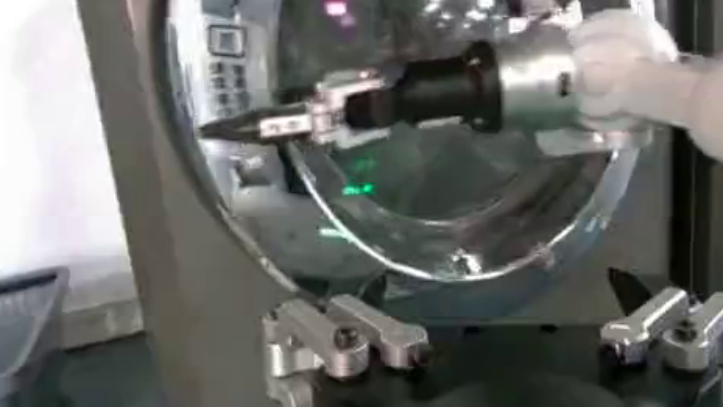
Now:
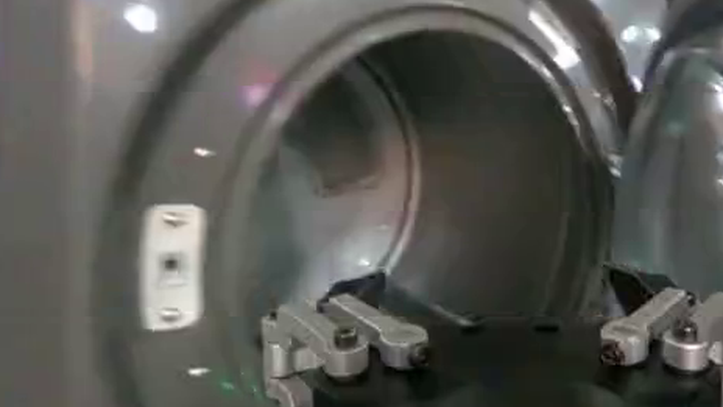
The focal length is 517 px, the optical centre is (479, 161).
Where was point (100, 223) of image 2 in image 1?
[152, 54]
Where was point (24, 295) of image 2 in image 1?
[118, 105]
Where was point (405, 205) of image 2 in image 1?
hidden
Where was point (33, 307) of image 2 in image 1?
[125, 113]
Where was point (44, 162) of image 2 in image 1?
[108, 13]
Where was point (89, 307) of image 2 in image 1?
[158, 113]
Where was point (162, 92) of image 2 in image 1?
out of view
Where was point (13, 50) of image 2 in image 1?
out of view
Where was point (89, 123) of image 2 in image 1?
out of view
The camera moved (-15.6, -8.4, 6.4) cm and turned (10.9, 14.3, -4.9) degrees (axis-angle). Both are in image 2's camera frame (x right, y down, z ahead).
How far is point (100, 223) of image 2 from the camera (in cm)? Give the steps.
Match in image 1: (152, 54)
Lens distortion: small
Corrected for the turn = (152, 54) rotated by (-10.9, -14.3, 4.9) degrees = (-44, 103)
Disparity in x = -44 − 100 = -144 px
Pixels from centre = -44 − 479 = -523 px
Depth = (focal length × move right − pixels from centre × move ahead) / disparity = (517 × (-15.6) − (-523) × 6.4) / (-144) = (-8065.2 − (-3347.2)) / (-144) = -4718 / (-144) = 32.8 cm
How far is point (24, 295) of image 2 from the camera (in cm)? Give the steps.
Match in image 1: (118, 105)
Lens distortion: small
Corrected for the turn = (118, 105) rotated by (-10.9, -14.3, 4.9) degrees = (-111, 158)
Disparity in y = 158 − 295 = -137 px
Pixels from centre = 158 − 161 = -3 px
Depth = (focal length × move down − pixels from centre × move ahead) / disparity = (517 × (-8.4) − (-3) × 6.4) / (-137) = (-4342.8 − (-19.2)) / (-137) = -4323.6 / (-137) = 31.6 cm
